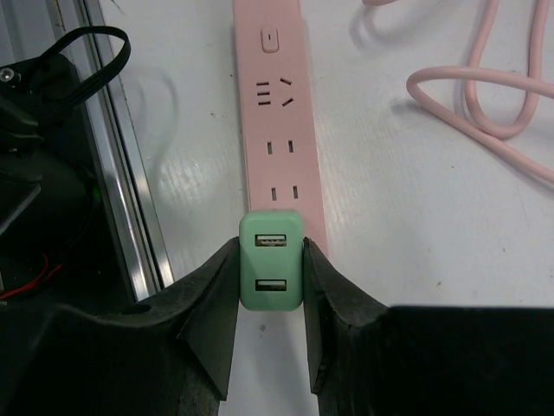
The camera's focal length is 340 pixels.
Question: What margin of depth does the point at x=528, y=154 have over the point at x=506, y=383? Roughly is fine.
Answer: About 205 mm further away.

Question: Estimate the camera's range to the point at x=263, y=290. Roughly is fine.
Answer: Depth: 109 mm.

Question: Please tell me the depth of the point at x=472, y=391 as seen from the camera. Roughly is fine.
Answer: I'd say 30 mm.

